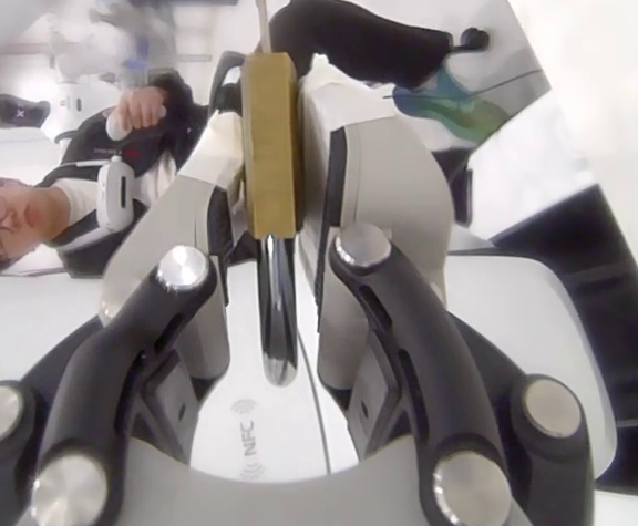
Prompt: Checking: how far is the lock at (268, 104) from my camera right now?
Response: It's 9.7 centimeters away.

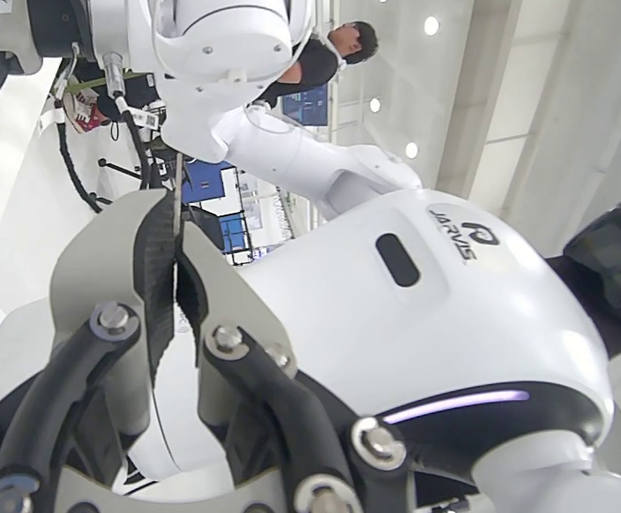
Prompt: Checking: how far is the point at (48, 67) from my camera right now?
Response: It's 55.8 centimeters away.

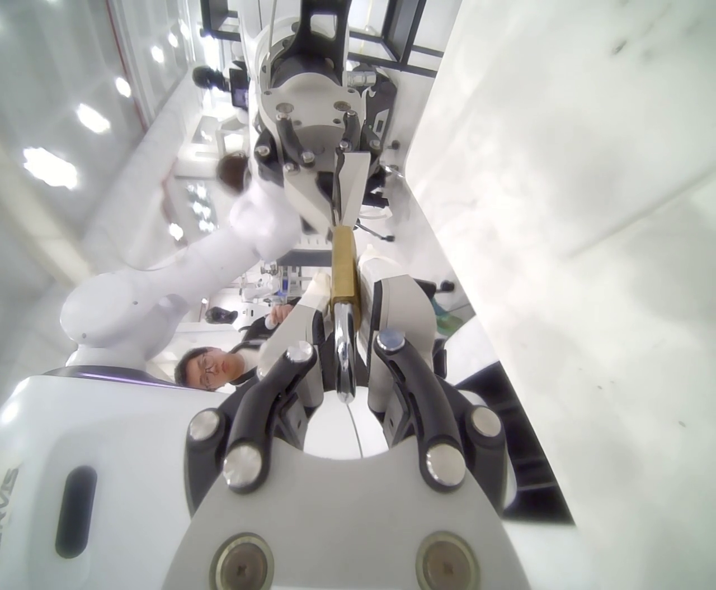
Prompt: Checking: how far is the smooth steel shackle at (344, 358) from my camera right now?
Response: It's 9.5 centimeters away.

